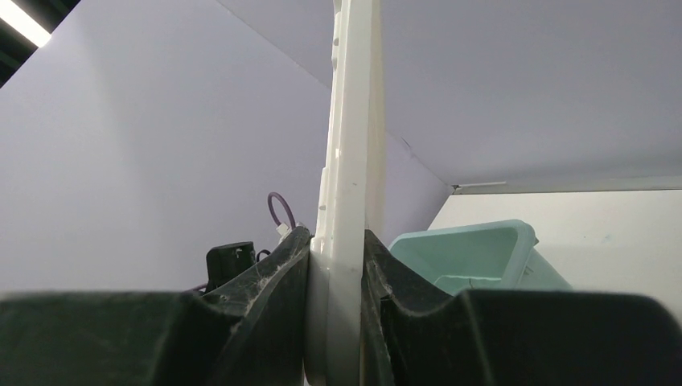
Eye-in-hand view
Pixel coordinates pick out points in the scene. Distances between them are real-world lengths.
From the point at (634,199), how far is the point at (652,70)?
Around 17.0 cm

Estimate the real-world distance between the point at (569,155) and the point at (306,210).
Around 53.5 cm

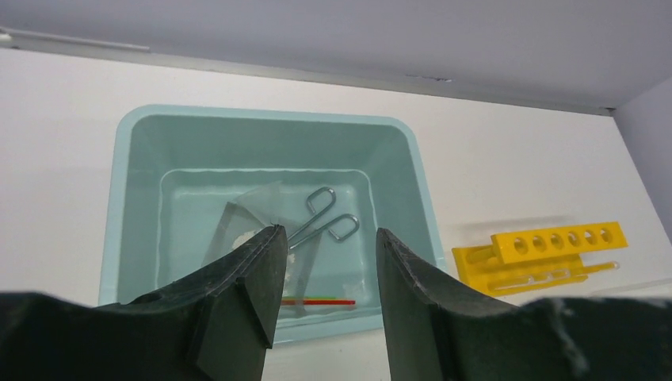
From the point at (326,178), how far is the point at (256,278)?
Around 37.2 cm

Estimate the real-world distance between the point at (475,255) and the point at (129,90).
Around 52.8 cm

